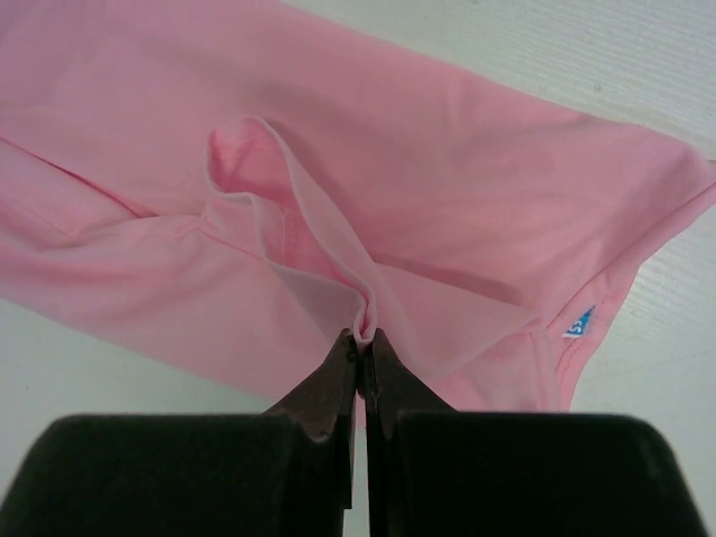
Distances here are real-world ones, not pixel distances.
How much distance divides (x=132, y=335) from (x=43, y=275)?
0.206 feet

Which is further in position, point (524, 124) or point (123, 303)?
point (123, 303)

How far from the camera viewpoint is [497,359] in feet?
0.719

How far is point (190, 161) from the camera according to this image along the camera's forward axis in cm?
24.1

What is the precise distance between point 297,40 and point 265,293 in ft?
0.427

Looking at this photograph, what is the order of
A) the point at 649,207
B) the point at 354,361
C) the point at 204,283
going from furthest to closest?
1. the point at 204,283
2. the point at 649,207
3. the point at 354,361

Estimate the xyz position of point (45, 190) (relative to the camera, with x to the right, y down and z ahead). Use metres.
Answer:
(-0.178, -0.045, 0.258)

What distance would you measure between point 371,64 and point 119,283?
0.184 m

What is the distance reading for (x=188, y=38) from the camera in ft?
0.760

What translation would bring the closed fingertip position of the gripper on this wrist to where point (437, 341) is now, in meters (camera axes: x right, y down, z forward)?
(0.043, 0.012, 0.066)

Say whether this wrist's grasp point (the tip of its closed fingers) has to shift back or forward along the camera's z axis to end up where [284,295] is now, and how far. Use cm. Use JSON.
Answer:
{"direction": "forward", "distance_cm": 8.8}

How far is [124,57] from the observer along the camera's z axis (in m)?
0.240

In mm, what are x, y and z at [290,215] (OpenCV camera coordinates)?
(-33, -28, 230)

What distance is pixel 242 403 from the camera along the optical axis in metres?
0.266

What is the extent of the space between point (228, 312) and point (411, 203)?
115mm

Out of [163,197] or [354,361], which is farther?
[163,197]

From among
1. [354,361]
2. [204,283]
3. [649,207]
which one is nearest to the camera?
[354,361]

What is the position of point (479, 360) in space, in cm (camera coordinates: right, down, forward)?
(6.2, 4.5, 21.9)

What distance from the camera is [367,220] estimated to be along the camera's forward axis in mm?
230

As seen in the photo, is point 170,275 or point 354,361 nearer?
point 354,361

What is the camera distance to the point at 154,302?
0.254 meters

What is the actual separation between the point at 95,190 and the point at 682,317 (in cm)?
32.1

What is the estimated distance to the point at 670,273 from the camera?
215 mm

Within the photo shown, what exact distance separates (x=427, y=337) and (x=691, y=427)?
150mm

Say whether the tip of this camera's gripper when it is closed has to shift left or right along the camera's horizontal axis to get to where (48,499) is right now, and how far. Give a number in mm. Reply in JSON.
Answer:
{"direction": "left", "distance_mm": 20}

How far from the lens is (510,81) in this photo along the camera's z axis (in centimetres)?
21.1

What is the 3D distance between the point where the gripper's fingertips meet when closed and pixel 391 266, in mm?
86
